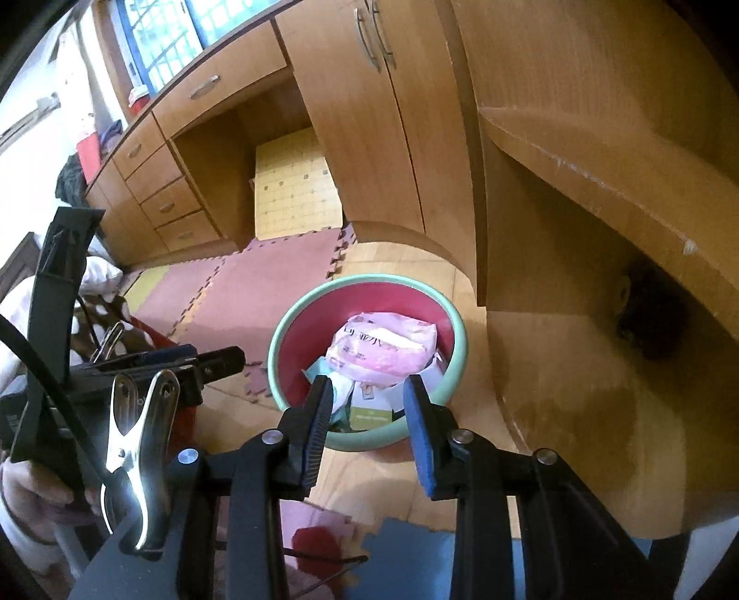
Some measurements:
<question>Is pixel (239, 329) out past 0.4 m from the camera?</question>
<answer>Yes</answer>
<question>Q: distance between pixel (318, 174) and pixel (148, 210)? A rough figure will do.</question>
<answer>92 cm</answer>
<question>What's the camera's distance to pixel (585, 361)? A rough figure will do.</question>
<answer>35 cm</answer>
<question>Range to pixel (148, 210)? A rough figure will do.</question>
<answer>105 cm</answer>
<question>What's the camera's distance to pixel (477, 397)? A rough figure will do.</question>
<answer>49 cm</answer>
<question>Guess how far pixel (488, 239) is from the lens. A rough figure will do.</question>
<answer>36 cm</answer>
